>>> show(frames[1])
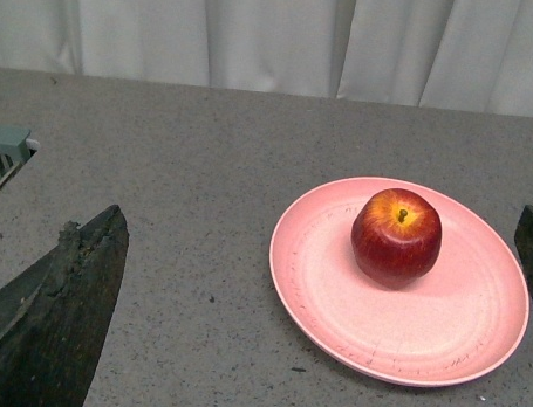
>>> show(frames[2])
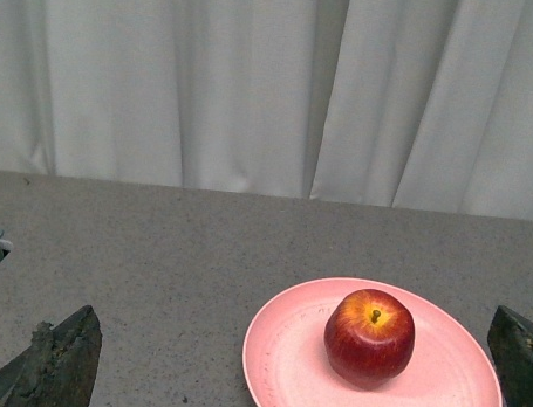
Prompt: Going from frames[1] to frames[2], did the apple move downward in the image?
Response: yes

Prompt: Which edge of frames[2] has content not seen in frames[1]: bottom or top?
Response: top

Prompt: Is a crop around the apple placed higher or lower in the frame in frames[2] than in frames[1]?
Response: lower

